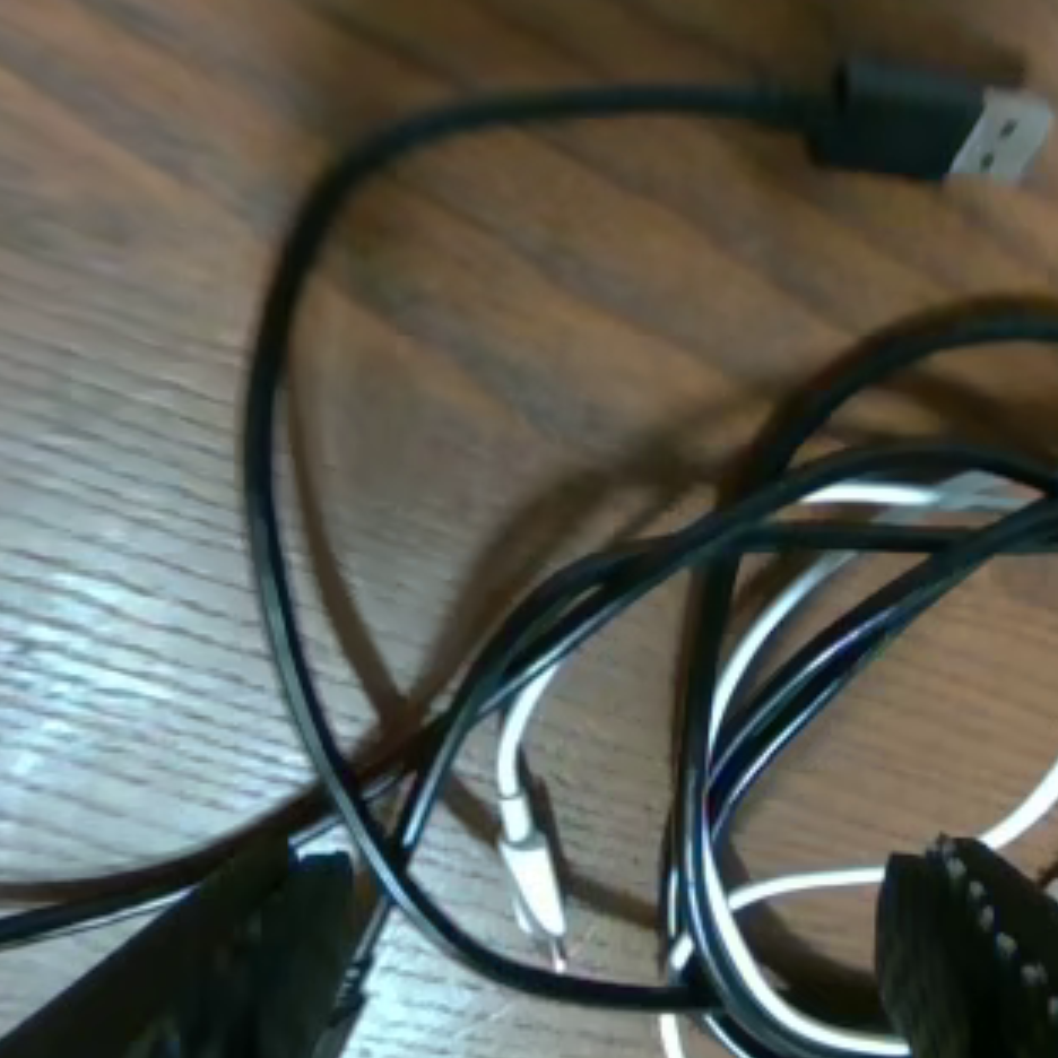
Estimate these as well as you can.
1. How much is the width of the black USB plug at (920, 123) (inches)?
0.6
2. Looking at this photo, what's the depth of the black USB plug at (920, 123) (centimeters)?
16.1
